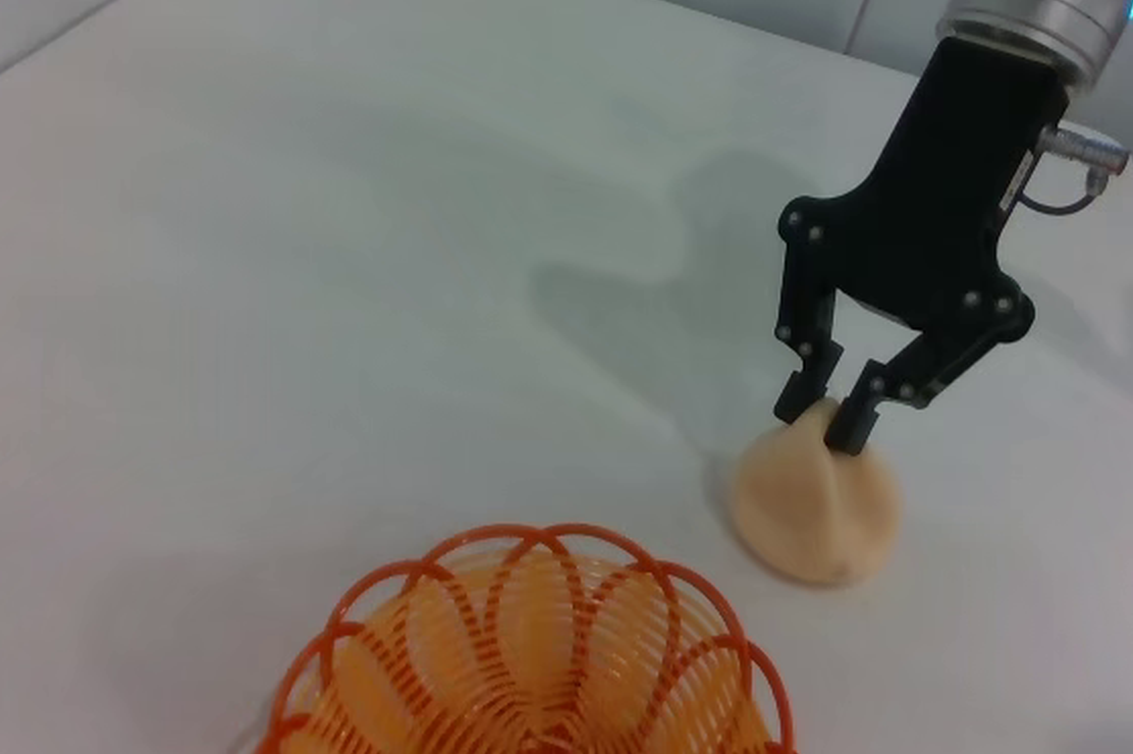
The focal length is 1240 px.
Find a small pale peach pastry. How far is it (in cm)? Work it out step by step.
Location: (818, 502)
Opposite edges: (758, 438), (875, 572)
Size in pixels = √((875 − 758)² + (572 − 438)²) = 178 px
Physical size ≈ 6.2 cm
Depth = focal length × physical size / size in pixels = 1240 × 6.2 / 178 = 43.2 cm
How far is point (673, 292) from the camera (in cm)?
56.8
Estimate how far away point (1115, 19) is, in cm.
39.5
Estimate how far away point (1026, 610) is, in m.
0.455
